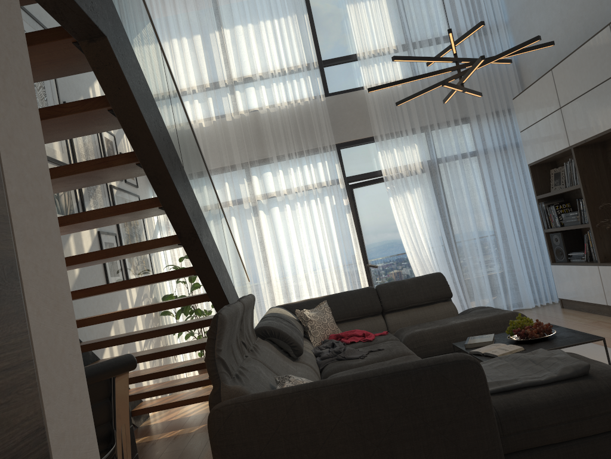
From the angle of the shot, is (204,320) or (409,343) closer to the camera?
(204,320)

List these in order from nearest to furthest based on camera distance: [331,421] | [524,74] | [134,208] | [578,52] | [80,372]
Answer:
[80,372] → [331,421] → [134,208] → [578,52] → [524,74]

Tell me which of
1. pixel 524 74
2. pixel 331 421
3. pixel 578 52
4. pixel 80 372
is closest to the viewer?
pixel 80 372

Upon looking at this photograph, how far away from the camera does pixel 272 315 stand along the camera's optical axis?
4.10m

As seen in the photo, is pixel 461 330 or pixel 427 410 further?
pixel 461 330

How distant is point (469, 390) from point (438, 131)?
4.99m

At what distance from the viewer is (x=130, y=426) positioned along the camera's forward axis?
290cm

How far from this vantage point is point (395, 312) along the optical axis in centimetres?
476

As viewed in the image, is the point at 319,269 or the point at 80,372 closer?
the point at 80,372

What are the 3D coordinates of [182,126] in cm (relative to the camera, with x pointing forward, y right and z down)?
(316, -73, -62)

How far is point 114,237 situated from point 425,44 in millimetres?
4354

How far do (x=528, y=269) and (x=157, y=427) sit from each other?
4619mm

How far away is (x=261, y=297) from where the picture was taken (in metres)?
6.49

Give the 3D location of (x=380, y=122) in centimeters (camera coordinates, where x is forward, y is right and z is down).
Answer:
(649, 93, -131)

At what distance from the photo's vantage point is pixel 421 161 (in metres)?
6.52

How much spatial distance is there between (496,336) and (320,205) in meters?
3.32

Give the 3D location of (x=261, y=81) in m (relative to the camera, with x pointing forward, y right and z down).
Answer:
(6.70, -0.56, -1.87)

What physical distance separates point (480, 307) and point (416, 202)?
1.95 m

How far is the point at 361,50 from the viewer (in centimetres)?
658

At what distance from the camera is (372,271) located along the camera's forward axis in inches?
272

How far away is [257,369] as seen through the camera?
8.25ft

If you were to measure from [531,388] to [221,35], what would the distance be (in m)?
5.76

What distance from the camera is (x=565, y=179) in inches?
233
